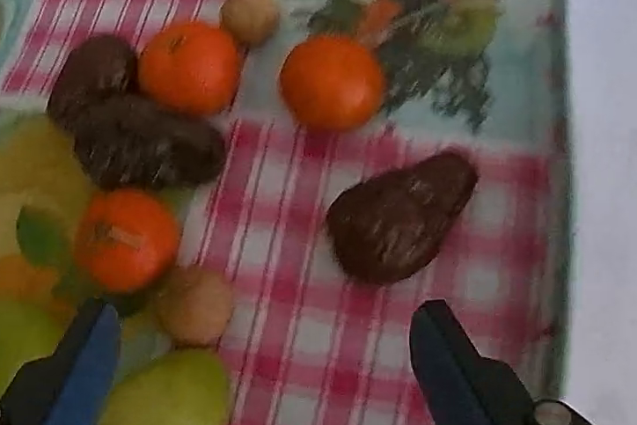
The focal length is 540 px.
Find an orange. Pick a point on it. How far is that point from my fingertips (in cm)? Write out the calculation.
Where the fingertips would meet: at (265, 319), depth ≈ 12.9 cm
Orange: at (329, 79), depth ≈ 17.7 cm
Ahead = object depth − fingertip depth = 17.7 − 12.9 = 4.8 cm
Right of the fingertips ≈ 2.2 cm
Down from the fingertips ≈ -6.7 cm
Straight-line distance = √(ahead² + right² + down²) = √(4.8² + 2.2² + (-6.7)²) = 8.5 cm
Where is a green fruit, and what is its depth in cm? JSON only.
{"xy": [163, 421], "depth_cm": 14.1}
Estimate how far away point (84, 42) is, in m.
0.209
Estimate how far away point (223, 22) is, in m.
0.209
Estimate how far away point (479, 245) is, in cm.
17.2
